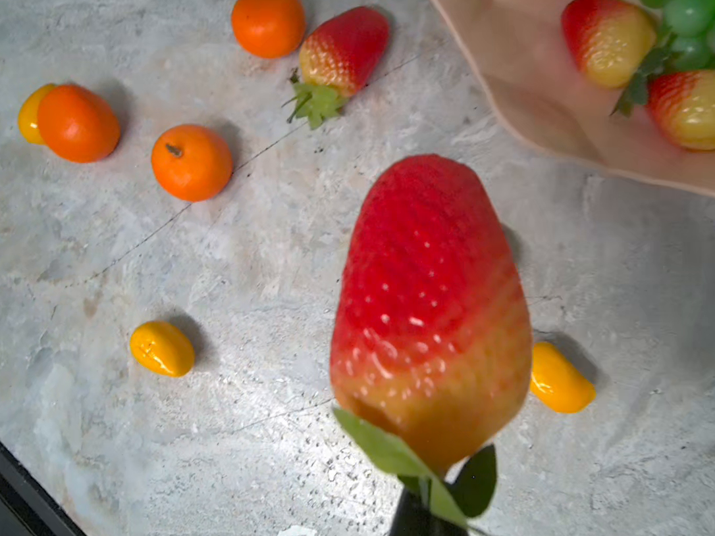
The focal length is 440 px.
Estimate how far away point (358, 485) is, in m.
0.242
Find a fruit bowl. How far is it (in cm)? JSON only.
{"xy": [502, 15], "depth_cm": 23.3}
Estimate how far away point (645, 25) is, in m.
0.215
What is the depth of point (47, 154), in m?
0.297
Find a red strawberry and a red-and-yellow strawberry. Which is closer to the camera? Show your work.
Red strawberry: at (339, 53), depth ≈ 24.7 cm
Red-and-yellow strawberry: at (611, 37), depth ≈ 21.5 cm
Comparison: 21.5 < 24.7
Closer: red-and-yellow strawberry
